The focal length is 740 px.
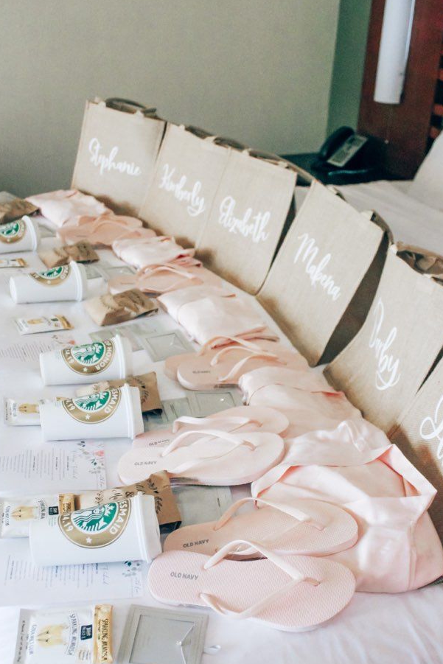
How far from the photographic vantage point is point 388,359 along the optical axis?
1.32 m

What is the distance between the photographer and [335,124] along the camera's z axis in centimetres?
354

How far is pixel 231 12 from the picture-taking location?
3.17 metres

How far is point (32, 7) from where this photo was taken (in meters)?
2.81

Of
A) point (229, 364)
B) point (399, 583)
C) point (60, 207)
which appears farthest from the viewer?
point (60, 207)

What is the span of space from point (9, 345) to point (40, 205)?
3.12 ft

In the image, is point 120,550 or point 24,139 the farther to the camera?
point 24,139

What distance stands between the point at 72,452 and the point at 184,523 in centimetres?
24

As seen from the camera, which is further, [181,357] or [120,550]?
[181,357]

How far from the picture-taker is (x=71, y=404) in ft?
4.01

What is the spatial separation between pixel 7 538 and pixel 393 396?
67 centimetres

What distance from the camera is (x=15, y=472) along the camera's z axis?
3.68 ft

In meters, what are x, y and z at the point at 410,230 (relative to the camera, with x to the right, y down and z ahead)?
(0.58, -0.31, 2.27)

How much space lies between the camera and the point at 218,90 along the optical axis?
10.8 ft

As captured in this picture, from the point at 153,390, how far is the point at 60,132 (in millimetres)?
2049

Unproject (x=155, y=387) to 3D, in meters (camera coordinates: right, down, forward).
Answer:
(-0.12, 0.10, 1.33)

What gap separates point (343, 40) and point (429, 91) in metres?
0.75

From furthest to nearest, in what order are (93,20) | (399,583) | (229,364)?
(93,20) → (229,364) → (399,583)

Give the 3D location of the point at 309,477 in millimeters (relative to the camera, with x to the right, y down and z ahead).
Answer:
(131, 215, 1090)

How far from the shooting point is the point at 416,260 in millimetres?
1366

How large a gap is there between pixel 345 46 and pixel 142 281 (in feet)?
6.85

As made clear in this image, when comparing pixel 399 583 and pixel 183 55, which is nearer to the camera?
pixel 399 583

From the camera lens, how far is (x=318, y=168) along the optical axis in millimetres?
3026
